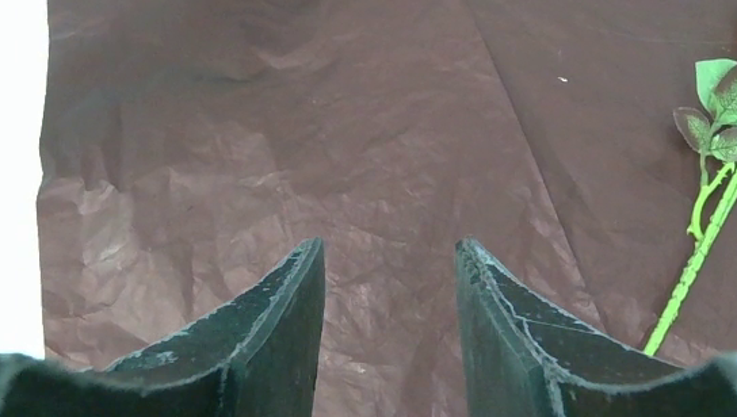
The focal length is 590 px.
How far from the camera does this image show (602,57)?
35.0 centimetres

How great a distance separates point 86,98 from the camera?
0.366 meters

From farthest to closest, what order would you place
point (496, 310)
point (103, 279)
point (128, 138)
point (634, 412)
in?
point (128, 138) → point (103, 279) → point (496, 310) → point (634, 412)

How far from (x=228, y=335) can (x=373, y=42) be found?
1.007ft

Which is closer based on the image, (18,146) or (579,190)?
(579,190)

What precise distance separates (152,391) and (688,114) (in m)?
0.313

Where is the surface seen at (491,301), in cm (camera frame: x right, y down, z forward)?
(2.1, 1.6, 10.0)

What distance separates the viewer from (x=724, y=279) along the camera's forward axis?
0.290m

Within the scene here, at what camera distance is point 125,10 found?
15.51 inches

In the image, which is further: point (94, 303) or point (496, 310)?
point (94, 303)

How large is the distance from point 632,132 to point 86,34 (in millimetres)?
350

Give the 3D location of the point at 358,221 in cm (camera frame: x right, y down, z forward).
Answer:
(-0.5, 0.7, 32.0)

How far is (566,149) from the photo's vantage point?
328 mm

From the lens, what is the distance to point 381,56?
36.3 cm

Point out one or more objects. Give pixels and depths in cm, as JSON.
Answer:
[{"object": "paper", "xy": [363, 99], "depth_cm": 35.1}]

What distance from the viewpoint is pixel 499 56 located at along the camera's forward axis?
1.169 ft

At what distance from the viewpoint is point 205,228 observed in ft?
1.062

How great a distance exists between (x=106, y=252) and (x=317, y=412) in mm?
143
